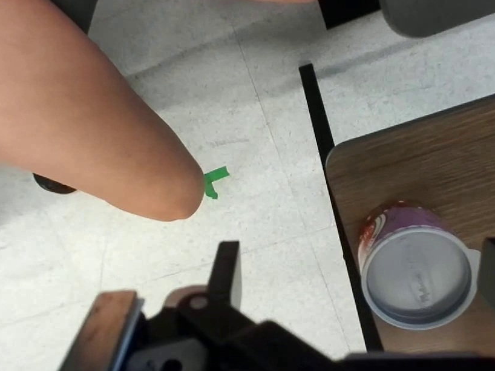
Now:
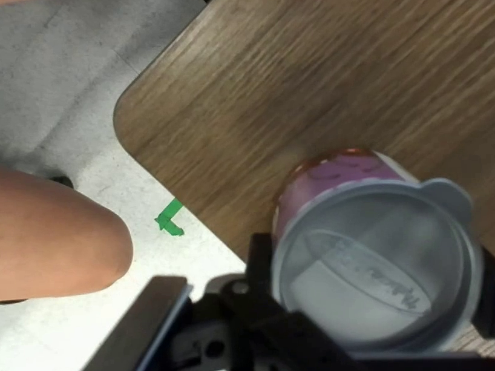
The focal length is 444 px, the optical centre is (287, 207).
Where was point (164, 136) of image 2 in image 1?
[349, 181]
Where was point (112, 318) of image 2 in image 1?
[125, 239]
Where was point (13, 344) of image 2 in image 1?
[32, 224]
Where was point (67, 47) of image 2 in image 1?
[197, 8]
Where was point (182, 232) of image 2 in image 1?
[216, 197]
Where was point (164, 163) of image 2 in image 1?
[341, 195]
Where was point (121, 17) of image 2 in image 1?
[252, 6]
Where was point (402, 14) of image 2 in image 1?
out of view
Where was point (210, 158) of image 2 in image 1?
[366, 203]
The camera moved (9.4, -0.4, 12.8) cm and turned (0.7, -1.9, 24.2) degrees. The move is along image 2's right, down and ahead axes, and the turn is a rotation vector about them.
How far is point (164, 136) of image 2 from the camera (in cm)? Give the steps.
Same point in image 1: (349, 181)
Lens distortion: small
Corrected for the turn = (349, 181) rotated by (-0.7, 1.9, -24.2) degrees = (349, 160)
Shift in x = 349 − 164 = 185 px
Pixels from centre = 349 − 287 = 62 px
Depth = (focal length × move right − pixels from centre × move ahead) ÷ shift = (444 × 9.4 − 62 × 12.8) ÷ 185 = (4173.6 − 793.6) ÷ 185 = 3380 ÷ 185 = 18.3 cm
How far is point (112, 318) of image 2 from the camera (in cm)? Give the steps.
Same point in image 1: (125, 239)
Lens distortion: small
Corrected for the turn = (125, 239) rotated by (-0.7, 1.9, -24.2) degrees = (169, 304)
Shift in x = 169 − 112 = 57 px
Pixels from centre = 169 − 287 = -118 px
Depth = (focal length × move right − pixels from centre × move ahead) ÷ shift = (444 × 9.4 − (-118) × 12.8) ÷ 57 = (4173.6 − (-1510.4)) ÷ 57 = 5684 ÷ 57 = 99.7 cm
